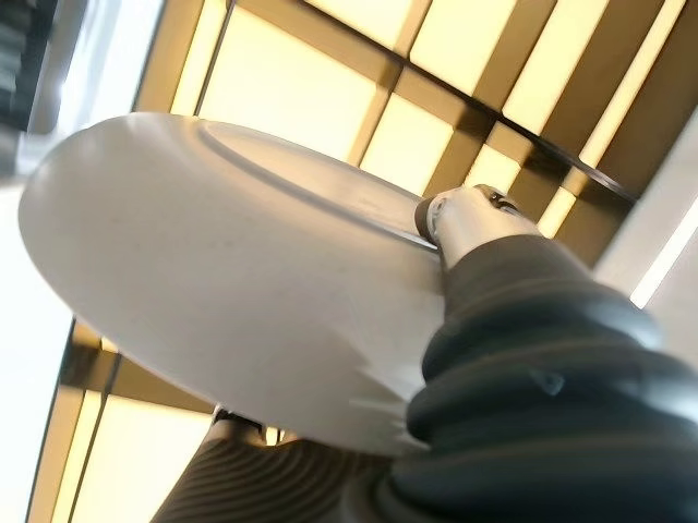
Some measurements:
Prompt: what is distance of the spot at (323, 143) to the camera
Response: Approximately 18.3 in.

